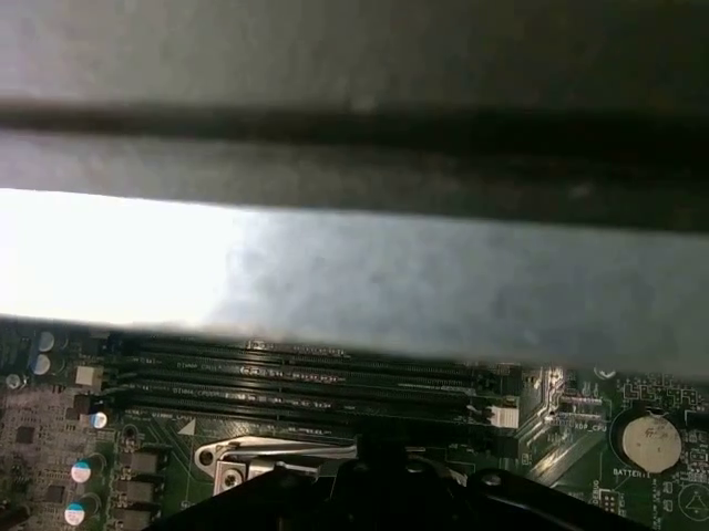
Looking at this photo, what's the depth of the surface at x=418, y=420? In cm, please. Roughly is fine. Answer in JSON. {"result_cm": 16}
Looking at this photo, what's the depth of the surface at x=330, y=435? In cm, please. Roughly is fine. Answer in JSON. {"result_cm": 17}
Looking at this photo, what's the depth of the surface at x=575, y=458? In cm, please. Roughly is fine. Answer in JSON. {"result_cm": 16}
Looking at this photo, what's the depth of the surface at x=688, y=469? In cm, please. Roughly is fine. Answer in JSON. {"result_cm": 16}
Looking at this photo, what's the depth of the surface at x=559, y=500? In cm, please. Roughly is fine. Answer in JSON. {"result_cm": 10}
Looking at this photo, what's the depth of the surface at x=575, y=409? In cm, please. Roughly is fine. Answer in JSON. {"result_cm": 16}
